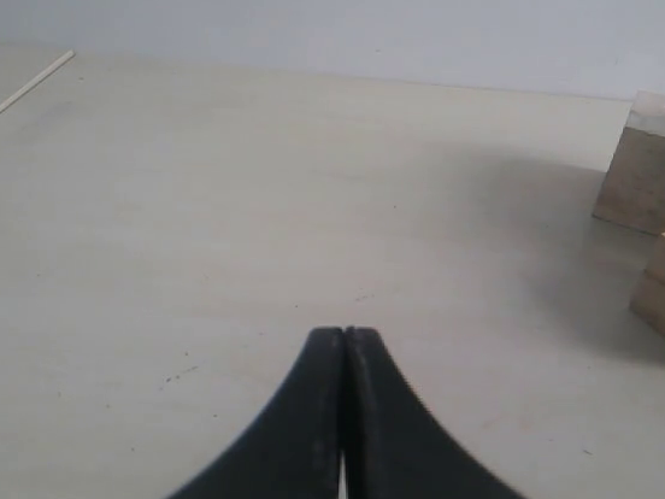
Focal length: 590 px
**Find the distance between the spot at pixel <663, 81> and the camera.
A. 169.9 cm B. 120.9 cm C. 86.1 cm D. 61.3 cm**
D.

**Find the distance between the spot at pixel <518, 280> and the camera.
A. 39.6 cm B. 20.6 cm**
A.

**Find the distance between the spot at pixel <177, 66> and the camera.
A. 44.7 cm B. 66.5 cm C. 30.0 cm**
B.

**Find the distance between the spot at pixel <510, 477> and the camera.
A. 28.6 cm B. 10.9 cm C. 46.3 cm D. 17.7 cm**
A.

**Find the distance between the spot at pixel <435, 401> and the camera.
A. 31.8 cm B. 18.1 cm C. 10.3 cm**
A.

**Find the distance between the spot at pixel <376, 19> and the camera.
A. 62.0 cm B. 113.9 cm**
A.

